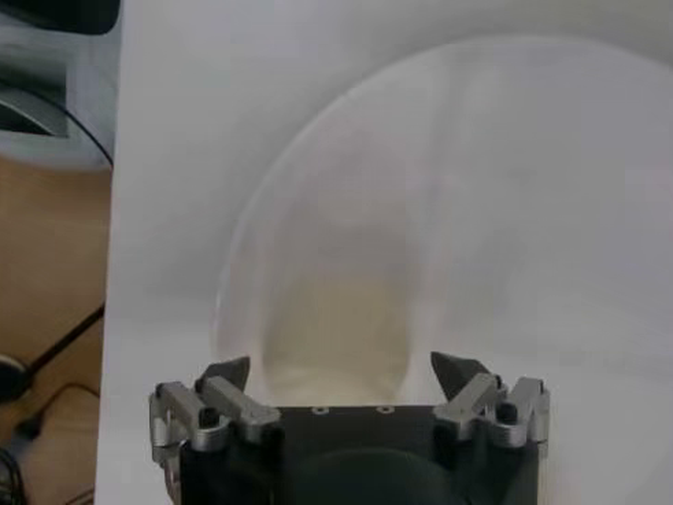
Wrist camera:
- Please report the distance between the lens and the bun at 339,330. (Unit: cm) No need to be exact. Number only.
= 25
- What's the camera's distance to point 605,194? (Unit: cm) No need to be exact. Number only.
= 25
- Between the bun at 339,330 and point 54,290, what's the distance? (Unit: cm) No need to be exact. Number only.
= 99
- From this vantage point, how far off is point 388,384? (Unit: cm) No need to be exact. Number only.
= 26
